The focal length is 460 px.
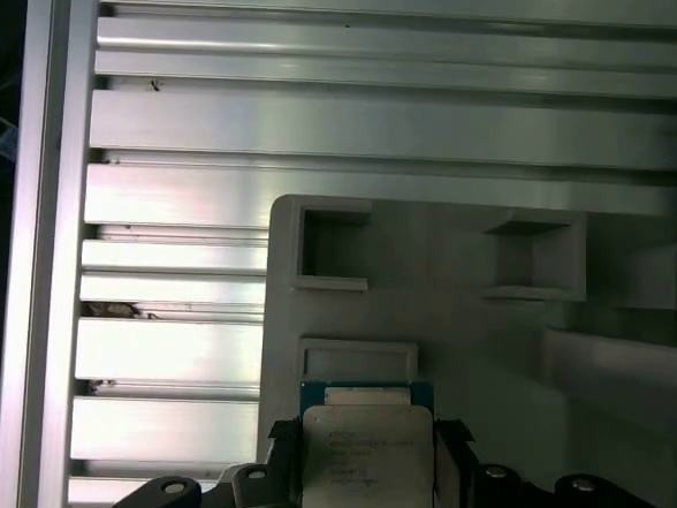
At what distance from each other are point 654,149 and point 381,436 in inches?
8.65

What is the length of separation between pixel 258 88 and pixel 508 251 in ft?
0.512

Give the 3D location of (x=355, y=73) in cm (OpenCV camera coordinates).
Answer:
(0.9, -9.6, 24.4)

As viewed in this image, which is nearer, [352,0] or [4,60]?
[352,0]

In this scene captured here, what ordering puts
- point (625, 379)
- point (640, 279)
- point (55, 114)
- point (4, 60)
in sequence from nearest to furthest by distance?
point (625, 379) < point (640, 279) < point (55, 114) < point (4, 60)

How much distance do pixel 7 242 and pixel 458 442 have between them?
3.938ft

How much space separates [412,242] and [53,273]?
0.606ft

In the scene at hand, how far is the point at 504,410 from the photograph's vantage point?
8.91 inches

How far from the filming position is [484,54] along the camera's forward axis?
0.810ft

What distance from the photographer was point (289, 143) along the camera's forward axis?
0.240 m

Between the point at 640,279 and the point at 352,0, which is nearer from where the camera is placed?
the point at 640,279

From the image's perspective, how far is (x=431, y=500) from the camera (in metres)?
0.140

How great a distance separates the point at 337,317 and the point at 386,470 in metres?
0.095

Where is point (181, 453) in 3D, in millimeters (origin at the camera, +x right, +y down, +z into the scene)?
(-80, 101, 228)

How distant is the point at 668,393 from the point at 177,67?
260 mm

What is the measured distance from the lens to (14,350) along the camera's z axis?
22.7cm

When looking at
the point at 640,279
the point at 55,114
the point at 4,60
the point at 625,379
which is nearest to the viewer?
the point at 625,379

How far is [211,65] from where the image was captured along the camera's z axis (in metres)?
0.243

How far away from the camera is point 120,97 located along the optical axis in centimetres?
24.0

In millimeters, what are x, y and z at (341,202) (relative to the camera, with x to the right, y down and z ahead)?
(1, -22, 195)

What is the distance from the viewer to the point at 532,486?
10.4 cm

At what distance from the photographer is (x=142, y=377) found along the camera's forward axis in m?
0.230

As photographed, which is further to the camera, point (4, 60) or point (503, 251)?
point (4, 60)
